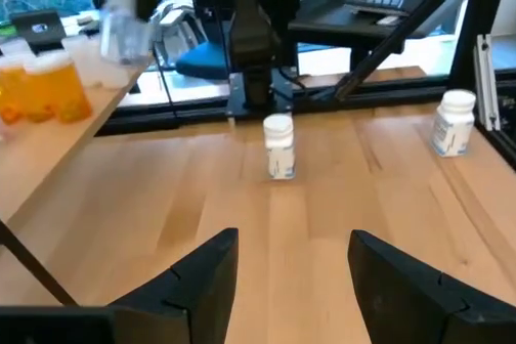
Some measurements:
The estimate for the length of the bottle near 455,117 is 9cm.
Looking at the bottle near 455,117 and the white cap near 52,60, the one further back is the bottle.
